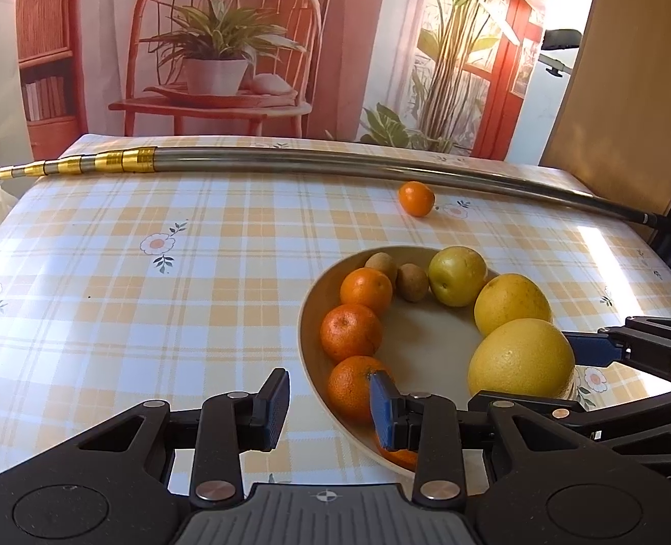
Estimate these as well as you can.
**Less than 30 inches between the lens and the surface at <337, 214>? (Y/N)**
Y

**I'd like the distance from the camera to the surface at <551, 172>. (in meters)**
0.647 meters

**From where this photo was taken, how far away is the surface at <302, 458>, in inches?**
7.5 inches

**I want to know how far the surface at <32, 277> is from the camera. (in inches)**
9.9 inches

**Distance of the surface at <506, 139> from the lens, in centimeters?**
84.2 centimeters

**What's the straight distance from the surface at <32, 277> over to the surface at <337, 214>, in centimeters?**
29.7 centimeters

